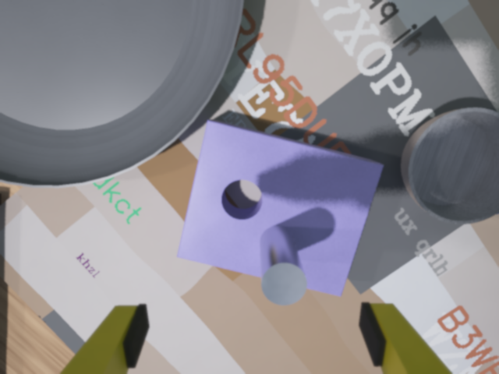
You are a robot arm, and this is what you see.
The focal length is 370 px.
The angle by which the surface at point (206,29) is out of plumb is 61 deg.
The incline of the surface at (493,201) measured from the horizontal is 82 deg.
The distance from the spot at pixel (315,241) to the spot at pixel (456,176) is 3.4 inches.
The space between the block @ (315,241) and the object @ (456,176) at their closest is 0.4 inches.
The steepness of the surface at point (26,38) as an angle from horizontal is 0 deg.
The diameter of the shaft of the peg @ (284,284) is 0.7 inches.
